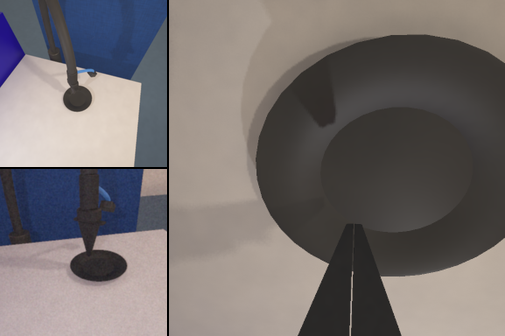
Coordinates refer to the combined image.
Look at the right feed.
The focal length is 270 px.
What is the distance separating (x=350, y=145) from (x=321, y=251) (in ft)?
0.29

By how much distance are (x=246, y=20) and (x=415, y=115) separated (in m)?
0.10

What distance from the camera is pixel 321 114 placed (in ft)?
0.48

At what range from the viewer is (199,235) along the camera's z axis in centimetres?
22.4

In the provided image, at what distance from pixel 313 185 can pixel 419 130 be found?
75 millimetres

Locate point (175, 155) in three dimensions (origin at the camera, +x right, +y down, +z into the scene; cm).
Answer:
(-10.5, -0.8, 18.3)

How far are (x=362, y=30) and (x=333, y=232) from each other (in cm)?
13.1

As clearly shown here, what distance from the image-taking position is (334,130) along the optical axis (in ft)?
0.51

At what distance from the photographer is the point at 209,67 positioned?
149mm

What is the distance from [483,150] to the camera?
0.494ft

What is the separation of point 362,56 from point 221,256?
20.3 cm

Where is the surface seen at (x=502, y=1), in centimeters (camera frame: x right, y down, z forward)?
(7.5, -7.6, 11.7)

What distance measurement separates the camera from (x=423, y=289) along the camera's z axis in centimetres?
23.8

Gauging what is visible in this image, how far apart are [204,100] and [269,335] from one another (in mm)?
271

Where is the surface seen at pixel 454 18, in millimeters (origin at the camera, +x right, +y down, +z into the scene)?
(56, -70, 123)

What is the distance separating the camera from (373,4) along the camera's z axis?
0.407 ft

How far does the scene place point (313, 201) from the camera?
18.3 cm

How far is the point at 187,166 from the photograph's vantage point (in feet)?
0.61
